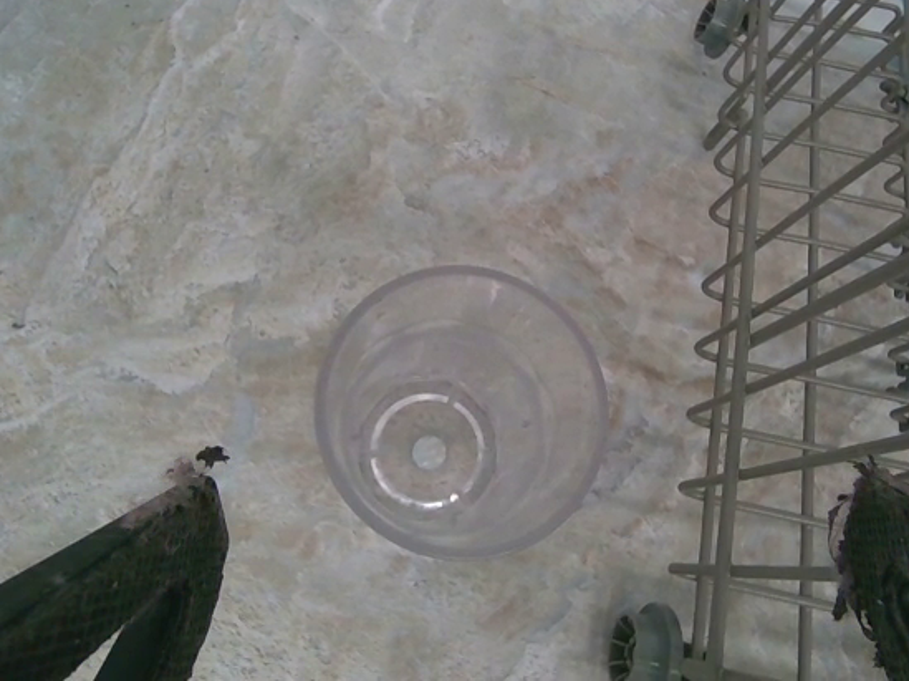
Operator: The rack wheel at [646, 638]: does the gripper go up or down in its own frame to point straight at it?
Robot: down
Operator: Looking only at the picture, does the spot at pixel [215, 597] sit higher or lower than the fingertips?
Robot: lower
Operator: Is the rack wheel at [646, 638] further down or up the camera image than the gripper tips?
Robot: down
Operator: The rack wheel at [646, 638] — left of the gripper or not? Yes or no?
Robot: no
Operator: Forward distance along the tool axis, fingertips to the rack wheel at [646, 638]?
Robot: ~3.0 in
